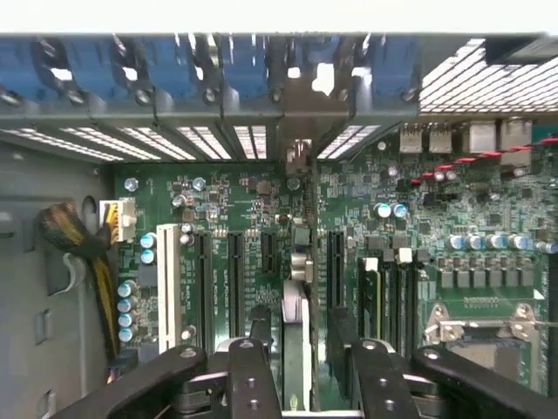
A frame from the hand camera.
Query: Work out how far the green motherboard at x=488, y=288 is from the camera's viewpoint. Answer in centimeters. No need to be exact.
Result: about 22 centimeters
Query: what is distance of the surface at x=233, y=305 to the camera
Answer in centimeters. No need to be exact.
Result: about 21 centimeters
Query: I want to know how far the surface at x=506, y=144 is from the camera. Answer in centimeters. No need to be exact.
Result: about 19 centimeters
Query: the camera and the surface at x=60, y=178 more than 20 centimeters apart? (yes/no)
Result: no
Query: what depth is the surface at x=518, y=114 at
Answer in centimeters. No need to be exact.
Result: about 18 centimeters
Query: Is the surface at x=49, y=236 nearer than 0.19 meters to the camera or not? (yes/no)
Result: yes
